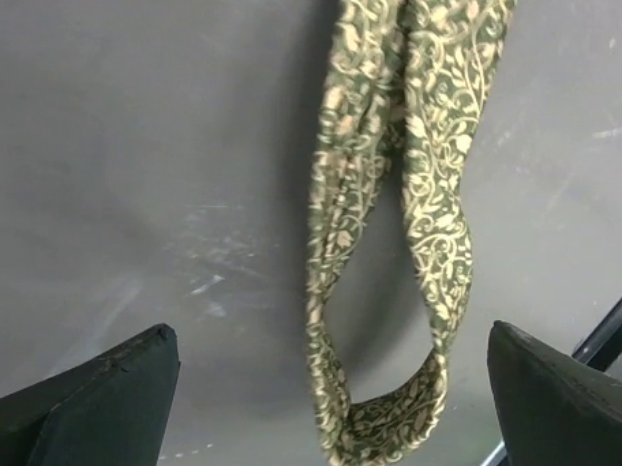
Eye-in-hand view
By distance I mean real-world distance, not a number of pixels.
**The point at 33,206 is how far from the point at 147,444?**
Roughly 71 mm.

**checking depth order, the point at 123,250 or the point at 98,402 nearer the camera?**
The point at 98,402 sits closer.

**Which is the closer of the two, the point at 33,206 or the point at 147,444?**
That's the point at 147,444.

**What's the distance to the point at 220,318 from the camera position?**
182 mm.

**Tell which is farther away: the point at 340,123 or the point at 424,457.**
That would be the point at 424,457.

**What is the true 3D distance from the point at 220,318 to the point at 340,123?**
roughly 80 mm

